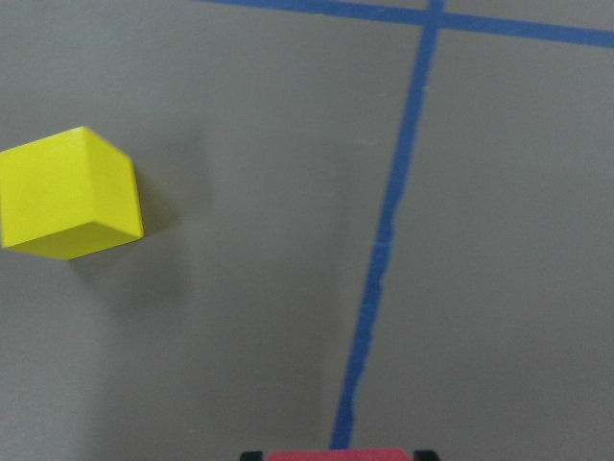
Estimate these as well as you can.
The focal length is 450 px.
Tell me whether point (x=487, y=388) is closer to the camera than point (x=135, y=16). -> yep
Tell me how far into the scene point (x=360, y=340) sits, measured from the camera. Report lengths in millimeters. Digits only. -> 236
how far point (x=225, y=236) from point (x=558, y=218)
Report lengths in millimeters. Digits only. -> 180
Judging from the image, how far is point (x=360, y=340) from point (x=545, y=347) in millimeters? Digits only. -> 93
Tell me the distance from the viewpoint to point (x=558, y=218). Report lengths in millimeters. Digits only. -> 233
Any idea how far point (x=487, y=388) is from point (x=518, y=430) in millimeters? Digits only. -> 24
